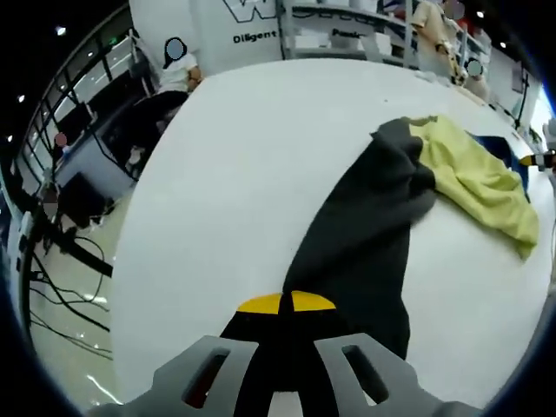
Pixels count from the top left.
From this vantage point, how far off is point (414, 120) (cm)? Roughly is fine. The distance from the camera to point (414, 120) is 23 centimetres.
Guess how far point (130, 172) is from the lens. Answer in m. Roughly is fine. Point (130, 172) is at a depth of 1.42 metres.
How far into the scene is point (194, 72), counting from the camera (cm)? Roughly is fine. The range from the camera to point (194, 72) is 120 centimetres.
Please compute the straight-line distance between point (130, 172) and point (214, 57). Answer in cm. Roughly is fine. Point (130, 172) and point (214, 57) are 166 centimetres apart.
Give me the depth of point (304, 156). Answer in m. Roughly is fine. In this image, the depth of point (304, 156) is roughly 0.21 metres.
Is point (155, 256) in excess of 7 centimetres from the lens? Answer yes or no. Yes.
